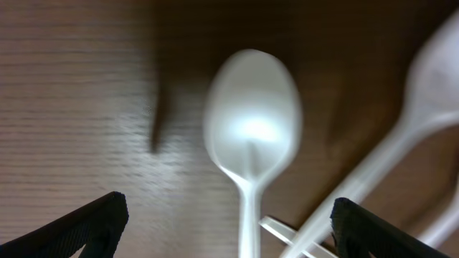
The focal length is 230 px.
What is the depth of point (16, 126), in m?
0.109
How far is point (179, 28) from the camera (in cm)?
9.0
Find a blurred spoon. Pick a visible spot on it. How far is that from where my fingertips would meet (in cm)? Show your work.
Where the fingertips would meet: at (226, 213), depth: about 9.5 cm
Blurred spoon: at (251, 136), depth: about 10.6 cm
Ahead = object depth - fingertip depth = 10.6 - 9.5 = 1.1 cm
Right of the fingertips: about 1.1 cm
Down from the fingertips: about -3.1 cm
Straight-line distance = sqrt(ahead^2 + right^2 + down^2) = sqrt(1.1^2 + 1.1^2 + (-3.1)^2) = 3.5 cm
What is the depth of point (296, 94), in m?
0.101
